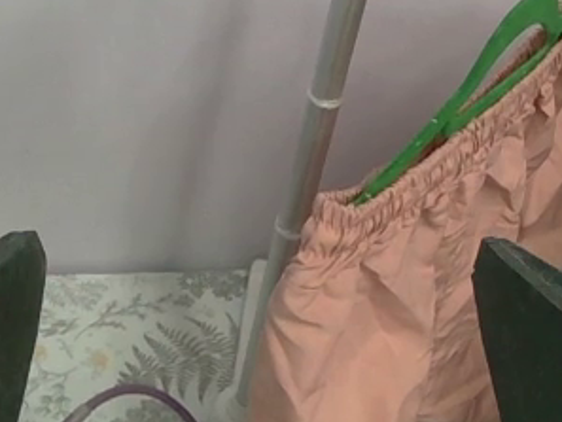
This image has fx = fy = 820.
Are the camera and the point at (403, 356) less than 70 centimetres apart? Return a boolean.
True
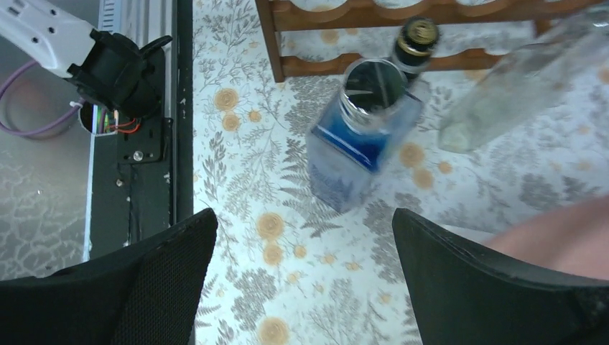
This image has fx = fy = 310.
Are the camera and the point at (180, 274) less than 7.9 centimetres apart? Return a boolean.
False
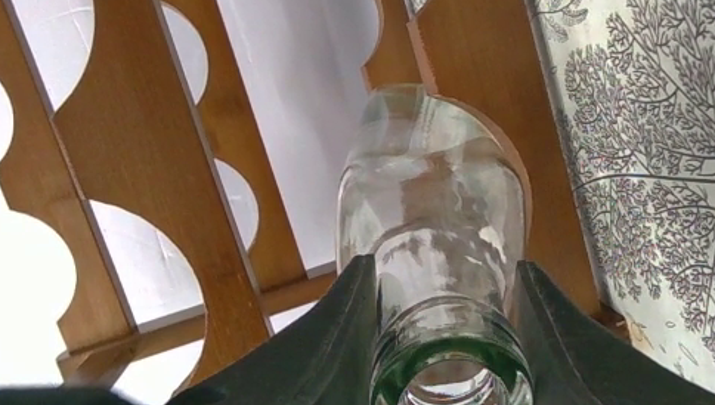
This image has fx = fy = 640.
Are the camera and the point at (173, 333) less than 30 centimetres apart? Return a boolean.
False
